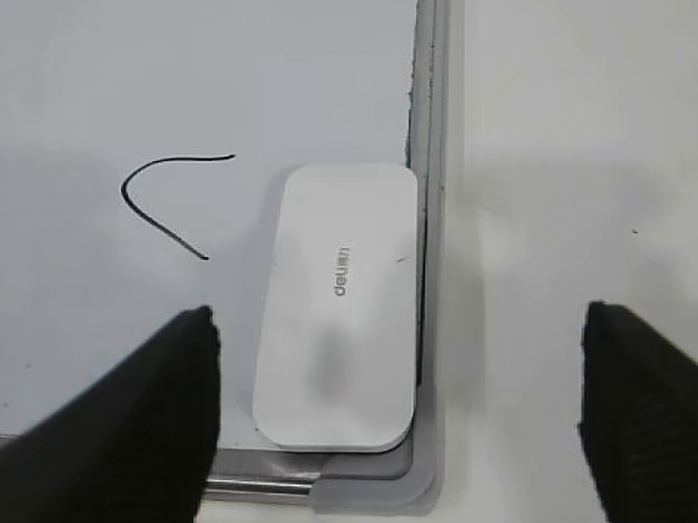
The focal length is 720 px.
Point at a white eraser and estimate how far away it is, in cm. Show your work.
Position in the image: (338, 302)
Edges: (265, 306), (416, 309)
Span in pixels = √((416 − 265)² + (309 − 306)²) = 151 px
Actual span ≈ 5.8 cm
Depth = focal length × actual span / span in pixels = 720 × 5.8 / 151 = 27.7 cm
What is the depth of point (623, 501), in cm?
10.1
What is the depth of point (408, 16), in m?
0.41
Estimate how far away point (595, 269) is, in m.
0.32
